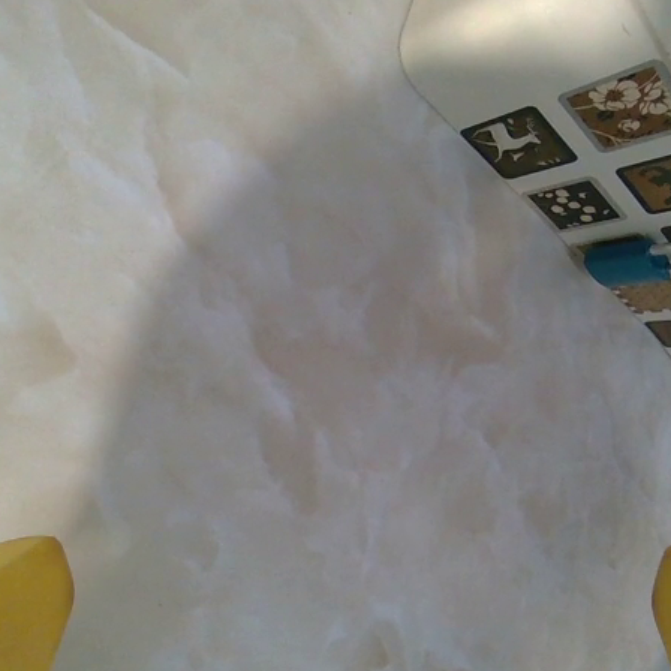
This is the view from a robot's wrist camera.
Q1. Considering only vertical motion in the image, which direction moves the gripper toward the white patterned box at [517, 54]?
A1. up

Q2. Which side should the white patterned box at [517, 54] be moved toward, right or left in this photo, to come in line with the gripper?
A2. left

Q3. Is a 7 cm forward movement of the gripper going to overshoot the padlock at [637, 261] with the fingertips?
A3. no

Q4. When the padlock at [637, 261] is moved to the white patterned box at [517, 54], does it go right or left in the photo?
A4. left

